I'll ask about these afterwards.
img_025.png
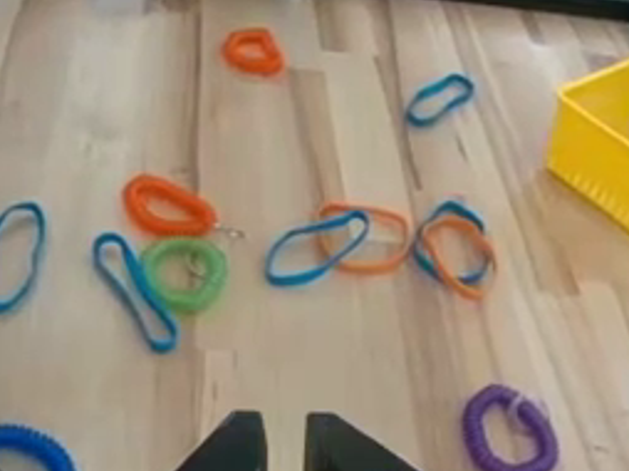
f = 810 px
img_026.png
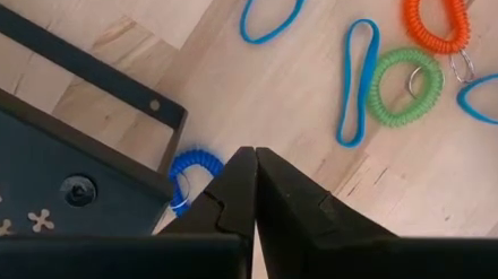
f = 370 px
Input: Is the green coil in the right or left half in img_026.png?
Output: right
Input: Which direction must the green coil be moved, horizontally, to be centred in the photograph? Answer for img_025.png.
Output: right
